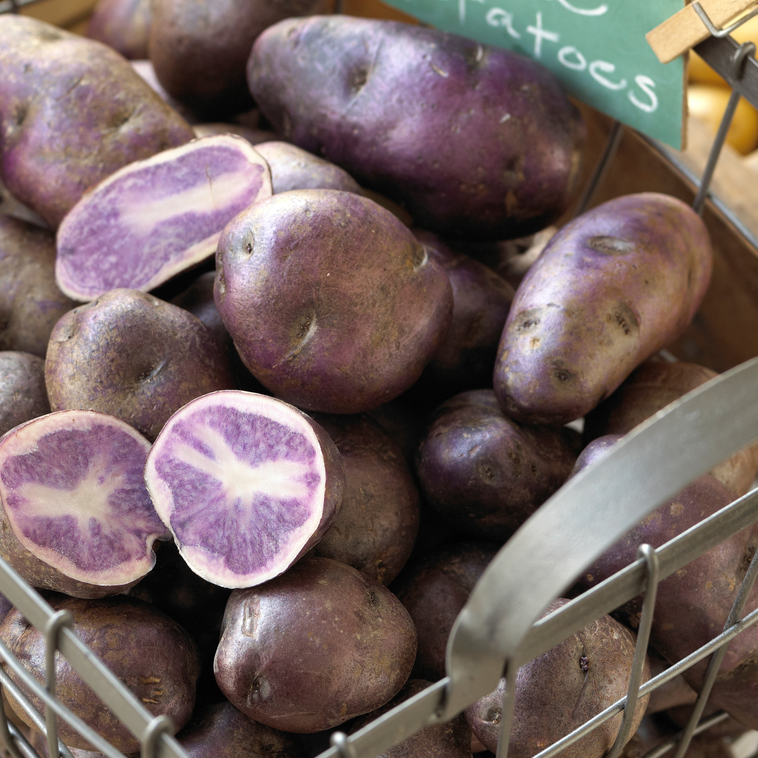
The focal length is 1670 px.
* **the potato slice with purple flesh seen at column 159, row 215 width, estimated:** 0.033 m.
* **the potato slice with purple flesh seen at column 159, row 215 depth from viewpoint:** 0.472 m.
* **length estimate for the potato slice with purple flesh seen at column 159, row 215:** 0.067 m.
